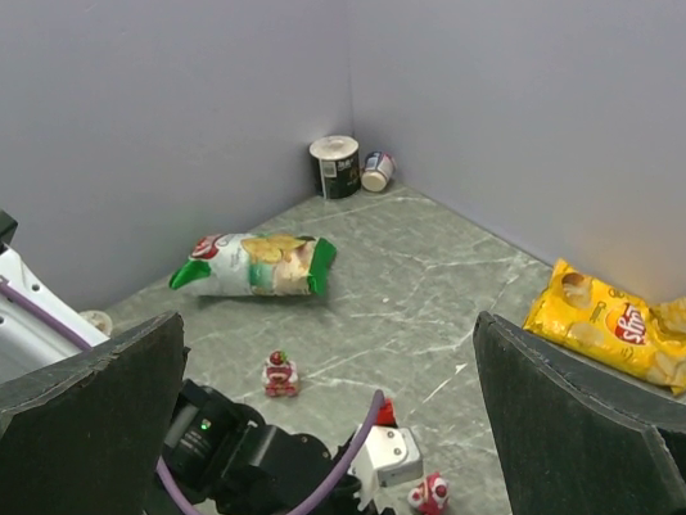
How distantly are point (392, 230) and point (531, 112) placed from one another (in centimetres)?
33.9

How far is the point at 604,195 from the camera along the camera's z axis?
2.543ft

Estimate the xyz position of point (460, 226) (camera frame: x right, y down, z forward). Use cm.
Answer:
(23.4, -6.1, 100.5)

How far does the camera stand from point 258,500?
0.388 metres

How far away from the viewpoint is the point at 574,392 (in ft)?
0.281

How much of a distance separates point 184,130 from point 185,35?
0.153 metres

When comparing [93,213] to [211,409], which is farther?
[93,213]

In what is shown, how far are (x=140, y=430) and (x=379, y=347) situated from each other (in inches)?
27.32

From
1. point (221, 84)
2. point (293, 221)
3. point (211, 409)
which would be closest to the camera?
point (211, 409)

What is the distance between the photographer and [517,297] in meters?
0.857

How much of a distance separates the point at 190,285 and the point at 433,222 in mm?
484

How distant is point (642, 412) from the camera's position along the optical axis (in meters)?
0.074

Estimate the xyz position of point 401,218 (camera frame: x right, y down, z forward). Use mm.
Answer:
(120, -79, 1034)

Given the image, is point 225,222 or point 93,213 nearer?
point 93,213

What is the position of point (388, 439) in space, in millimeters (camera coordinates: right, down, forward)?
(40, 160, 442)

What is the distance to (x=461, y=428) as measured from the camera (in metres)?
0.687

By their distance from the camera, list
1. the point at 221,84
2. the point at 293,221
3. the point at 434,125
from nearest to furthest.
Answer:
the point at 221,84, the point at 434,125, the point at 293,221

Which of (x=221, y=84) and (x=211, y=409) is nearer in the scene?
(x=211, y=409)

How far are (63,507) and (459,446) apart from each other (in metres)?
0.651

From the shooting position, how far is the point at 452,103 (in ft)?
2.967

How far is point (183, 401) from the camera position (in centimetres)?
41.8

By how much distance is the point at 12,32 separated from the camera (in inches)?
25.32

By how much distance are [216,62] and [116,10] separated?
0.176m
